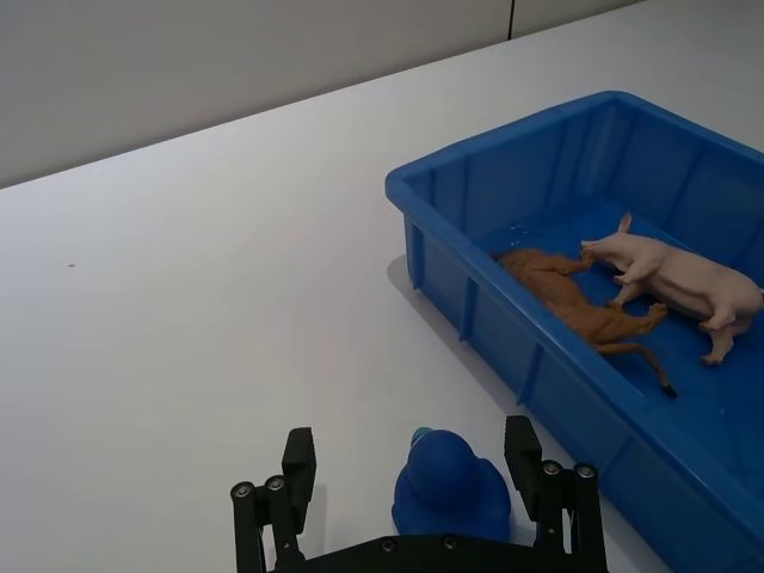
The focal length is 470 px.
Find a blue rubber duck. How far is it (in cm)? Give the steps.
Pixel: (450, 490)
Edge pixels: (396, 479), (507, 488)
Size in pixels = √((507 - 396)² + (488 - 479)²) = 111 px
Actual size ≈ 4.0 cm
Distance = focal length × actual size / size in pixels = 470 × 4.0 / 111 = 16.9 cm
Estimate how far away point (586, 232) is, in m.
0.305
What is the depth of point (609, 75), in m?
0.471
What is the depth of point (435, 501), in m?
0.158
